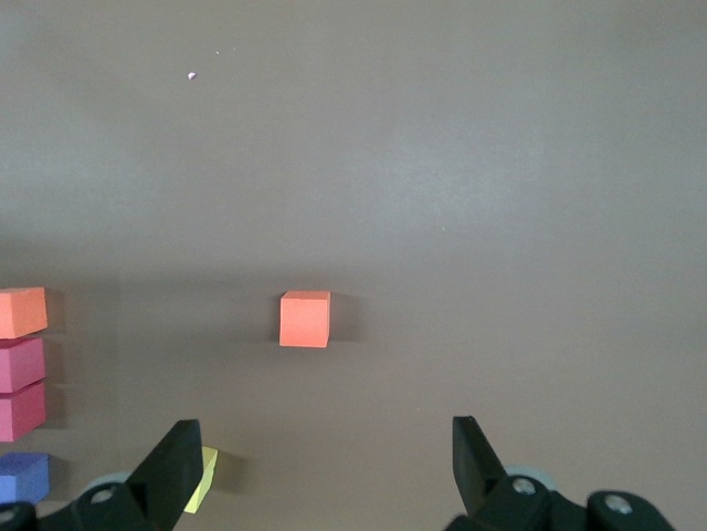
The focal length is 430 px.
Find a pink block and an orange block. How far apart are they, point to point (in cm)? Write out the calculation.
Pink block: pixel (20, 354), depth ≈ 57.0 cm
Orange block: pixel (303, 309), depth ≈ 53.7 cm
Gap across the image ≈ 39.2 cm
Depth gap = 57.0 − 53.7 = 3.3 cm
Straight-line distance = √(gap across the image² + depth gap²) = √(39.2² + 3.3²) = 39.3 cm
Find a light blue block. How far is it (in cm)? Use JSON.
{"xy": [23, 470], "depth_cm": 59.0}
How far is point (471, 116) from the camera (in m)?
0.56
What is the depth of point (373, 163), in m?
0.57
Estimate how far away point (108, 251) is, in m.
0.59
